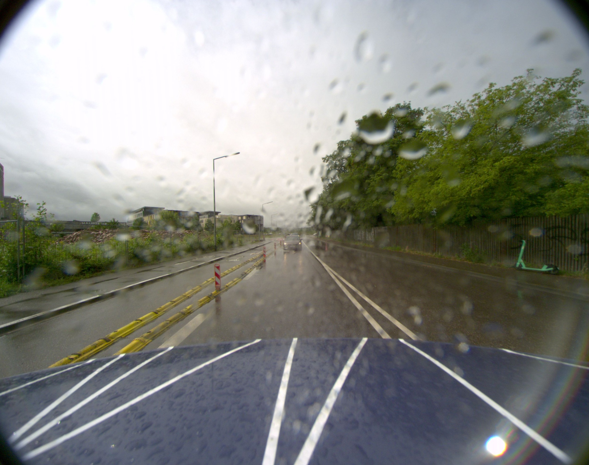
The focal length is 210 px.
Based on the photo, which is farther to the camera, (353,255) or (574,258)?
(353,255)

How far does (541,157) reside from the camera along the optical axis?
23.6 ft

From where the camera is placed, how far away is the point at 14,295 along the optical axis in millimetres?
5469

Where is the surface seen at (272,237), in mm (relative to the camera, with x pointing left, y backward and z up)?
(8513, -75934, -874)

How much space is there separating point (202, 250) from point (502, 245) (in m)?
18.5

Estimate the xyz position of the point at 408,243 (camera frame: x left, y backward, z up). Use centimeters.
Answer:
(-847, -1557, -69)

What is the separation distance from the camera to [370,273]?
8.68 m

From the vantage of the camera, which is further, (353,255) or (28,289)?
(353,255)

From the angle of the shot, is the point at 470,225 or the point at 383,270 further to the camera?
the point at 470,225

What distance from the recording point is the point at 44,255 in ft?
22.2

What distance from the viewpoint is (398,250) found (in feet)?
52.8

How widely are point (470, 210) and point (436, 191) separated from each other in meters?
1.73

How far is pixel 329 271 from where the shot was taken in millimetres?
9049

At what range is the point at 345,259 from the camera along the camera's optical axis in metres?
13.0

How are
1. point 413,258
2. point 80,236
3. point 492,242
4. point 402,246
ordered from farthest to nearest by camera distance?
1. point 80,236
2. point 402,246
3. point 413,258
4. point 492,242

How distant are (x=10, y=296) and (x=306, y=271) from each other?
873 centimetres

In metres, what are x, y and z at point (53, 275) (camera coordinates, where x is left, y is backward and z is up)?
(7.86, -6.72, -1.32)

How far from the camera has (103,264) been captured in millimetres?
8504

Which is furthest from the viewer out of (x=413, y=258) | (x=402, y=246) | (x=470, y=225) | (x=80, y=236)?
(x=80, y=236)

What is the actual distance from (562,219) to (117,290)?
14.3 meters

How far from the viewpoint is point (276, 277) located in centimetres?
797

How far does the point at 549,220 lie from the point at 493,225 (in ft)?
6.47

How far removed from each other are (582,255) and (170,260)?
57.6 feet
